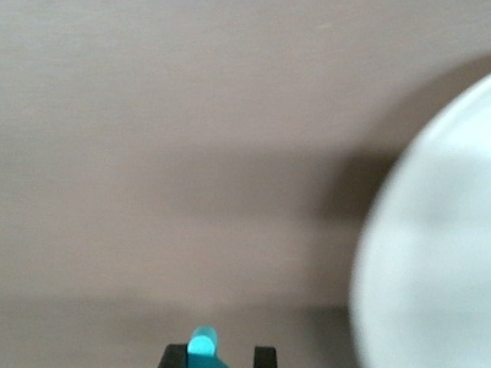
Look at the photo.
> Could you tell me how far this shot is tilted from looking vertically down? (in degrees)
11 degrees.
